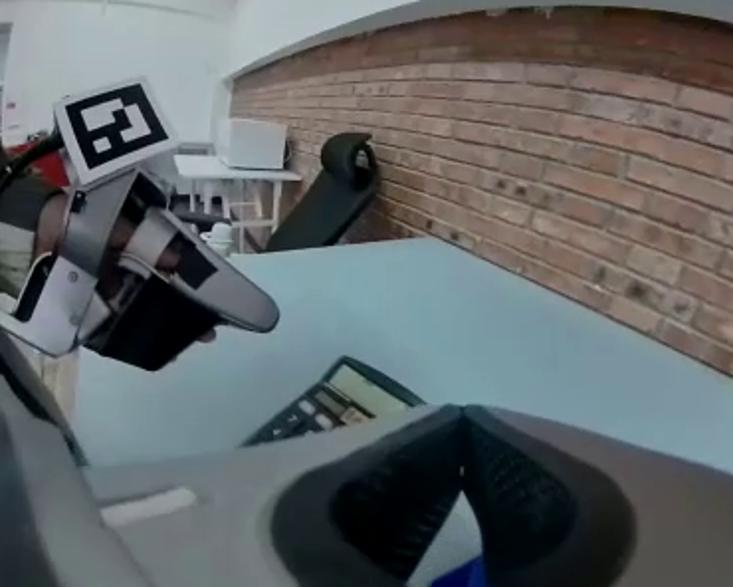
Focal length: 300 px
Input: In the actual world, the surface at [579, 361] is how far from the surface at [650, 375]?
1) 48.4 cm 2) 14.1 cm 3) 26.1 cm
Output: 2
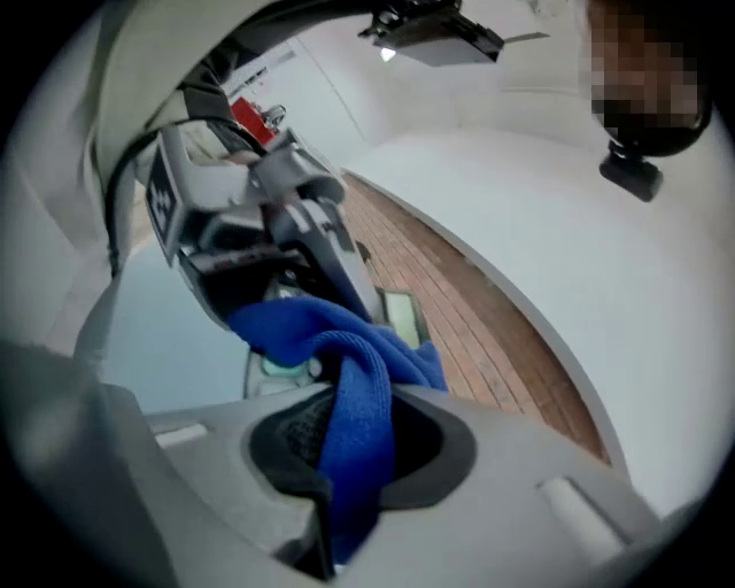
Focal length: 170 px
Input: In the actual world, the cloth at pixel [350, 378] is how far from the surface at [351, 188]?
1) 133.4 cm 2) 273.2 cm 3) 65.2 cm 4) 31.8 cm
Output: 2
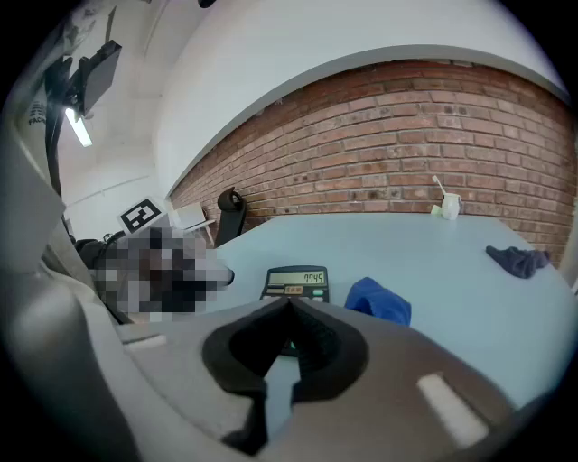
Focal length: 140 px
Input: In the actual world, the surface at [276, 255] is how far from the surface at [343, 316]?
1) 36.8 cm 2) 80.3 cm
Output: 1
